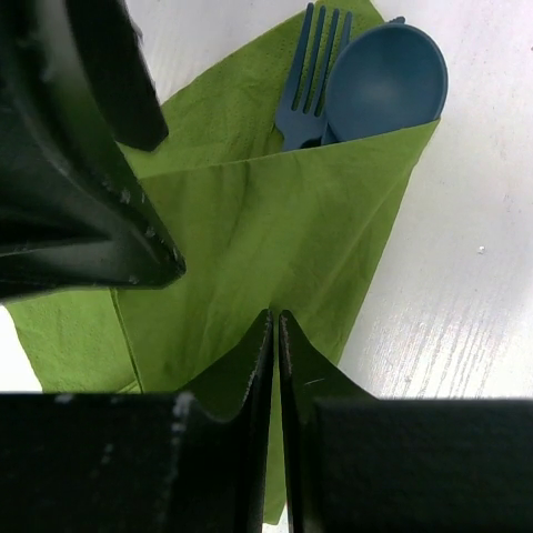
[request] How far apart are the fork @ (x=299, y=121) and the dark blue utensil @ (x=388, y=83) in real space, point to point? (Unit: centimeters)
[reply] 3.4 centimeters.
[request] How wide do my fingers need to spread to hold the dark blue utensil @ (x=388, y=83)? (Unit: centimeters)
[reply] 4.0 centimeters.
